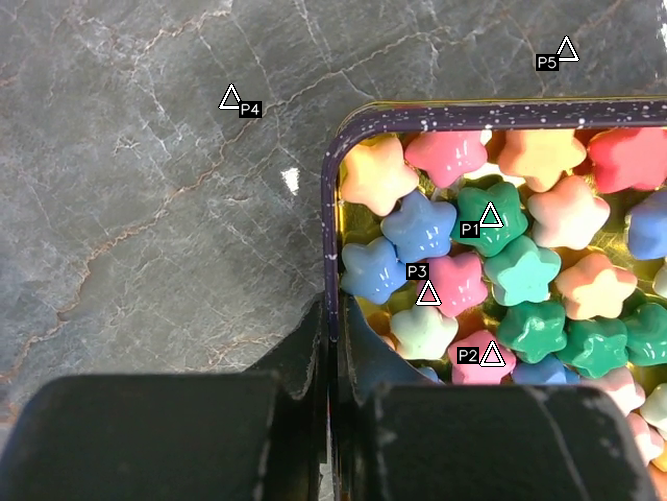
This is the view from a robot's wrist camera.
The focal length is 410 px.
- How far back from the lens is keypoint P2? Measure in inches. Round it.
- 6 inches.
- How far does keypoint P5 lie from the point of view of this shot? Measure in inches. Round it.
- 5 inches.
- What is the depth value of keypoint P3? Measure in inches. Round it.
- 5 inches.
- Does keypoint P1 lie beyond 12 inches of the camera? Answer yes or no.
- No.
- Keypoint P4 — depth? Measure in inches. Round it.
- 5 inches.
